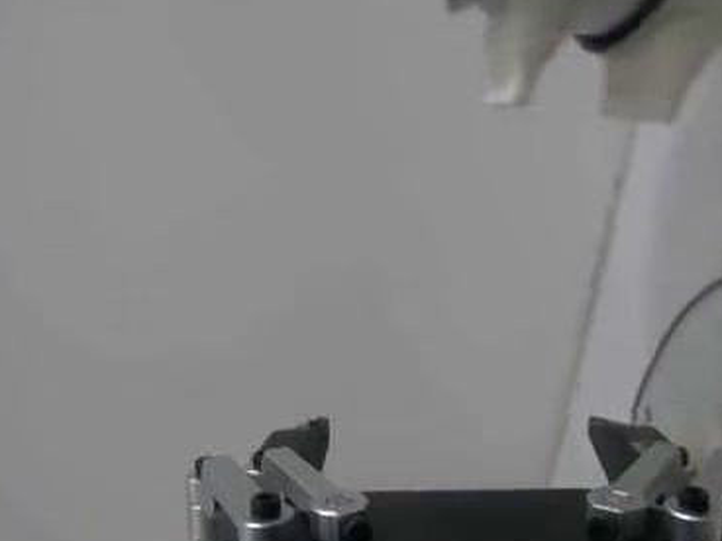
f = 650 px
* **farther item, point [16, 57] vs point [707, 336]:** Point [16, 57].
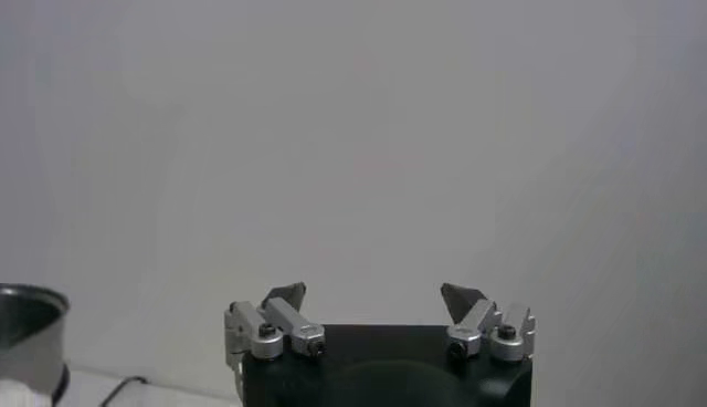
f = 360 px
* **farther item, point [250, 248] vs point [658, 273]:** Point [250, 248].
